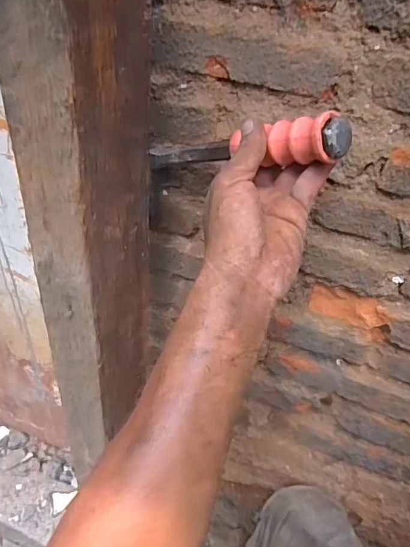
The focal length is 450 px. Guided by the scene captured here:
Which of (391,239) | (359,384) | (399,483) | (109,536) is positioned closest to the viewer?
(109,536)

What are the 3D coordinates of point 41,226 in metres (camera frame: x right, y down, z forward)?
(-0.118, -0.034, 0.329)

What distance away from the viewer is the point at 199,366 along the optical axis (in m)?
0.277

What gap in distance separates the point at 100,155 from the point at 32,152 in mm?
43

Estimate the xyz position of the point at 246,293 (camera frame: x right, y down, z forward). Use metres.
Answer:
(0.026, 0.013, 0.288)

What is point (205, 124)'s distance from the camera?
1.436 feet

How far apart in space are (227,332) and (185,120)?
0.245 metres

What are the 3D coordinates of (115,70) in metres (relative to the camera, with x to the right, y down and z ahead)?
(-0.057, -0.128, 0.288)

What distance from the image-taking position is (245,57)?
389 millimetres

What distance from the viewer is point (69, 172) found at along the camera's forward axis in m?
0.290

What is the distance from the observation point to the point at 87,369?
0.409 m

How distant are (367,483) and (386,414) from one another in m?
0.153

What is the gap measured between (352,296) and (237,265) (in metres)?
0.251

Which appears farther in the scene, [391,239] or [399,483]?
[399,483]

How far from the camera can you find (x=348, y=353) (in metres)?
0.538

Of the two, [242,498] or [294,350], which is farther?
[242,498]

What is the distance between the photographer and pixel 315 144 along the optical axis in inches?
11.85

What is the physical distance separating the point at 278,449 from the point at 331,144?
53.0cm

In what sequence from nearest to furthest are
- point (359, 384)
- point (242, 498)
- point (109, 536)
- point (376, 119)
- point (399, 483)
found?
point (109, 536) → point (376, 119) → point (359, 384) → point (399, 483) → point (242, 498)

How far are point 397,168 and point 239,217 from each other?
0.184m

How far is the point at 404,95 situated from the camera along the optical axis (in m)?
0.359

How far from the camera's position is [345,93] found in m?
0.378
